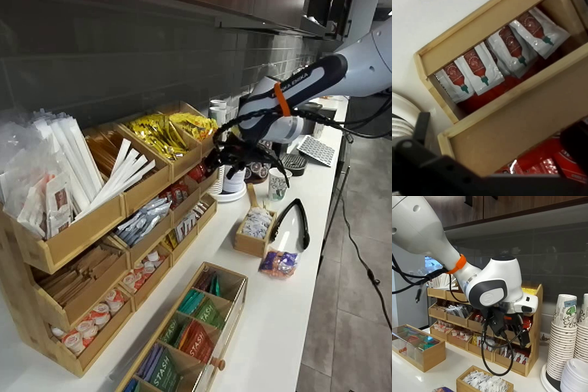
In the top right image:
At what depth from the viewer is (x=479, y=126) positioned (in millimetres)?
181

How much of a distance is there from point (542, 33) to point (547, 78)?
10.0cm

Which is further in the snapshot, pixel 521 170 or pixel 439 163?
pixel 521 170

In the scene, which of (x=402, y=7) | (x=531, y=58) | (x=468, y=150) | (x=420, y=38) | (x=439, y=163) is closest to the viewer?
(x=439, y=163)

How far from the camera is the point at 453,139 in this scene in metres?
0.184

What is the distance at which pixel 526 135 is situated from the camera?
16.2 cm

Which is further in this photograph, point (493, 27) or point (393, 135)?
point (393, 135)

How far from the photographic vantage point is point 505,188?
0.091 metres

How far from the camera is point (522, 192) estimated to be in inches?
3.56

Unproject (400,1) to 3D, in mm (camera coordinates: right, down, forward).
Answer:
(-89, -98, 232)

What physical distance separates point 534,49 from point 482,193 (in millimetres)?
209

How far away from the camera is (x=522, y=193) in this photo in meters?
0.090

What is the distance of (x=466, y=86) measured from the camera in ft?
0.939

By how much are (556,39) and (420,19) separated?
14.5 cm

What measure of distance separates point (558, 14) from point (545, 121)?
0.146 m

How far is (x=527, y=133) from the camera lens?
0.162m

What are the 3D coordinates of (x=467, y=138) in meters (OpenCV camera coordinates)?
(-0.017, 0.030, 0.179)

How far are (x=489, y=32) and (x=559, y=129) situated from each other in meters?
0.131

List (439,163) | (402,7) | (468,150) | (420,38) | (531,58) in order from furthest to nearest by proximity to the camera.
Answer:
(531,58) → (420,38) → (402,7) → (468,150) → (439,163)

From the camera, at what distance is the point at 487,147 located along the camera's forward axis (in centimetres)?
16.8

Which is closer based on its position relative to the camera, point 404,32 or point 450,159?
point 450,159

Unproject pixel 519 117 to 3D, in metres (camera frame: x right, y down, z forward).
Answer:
(0.020, 0.014, 0.172)

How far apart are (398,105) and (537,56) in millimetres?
175
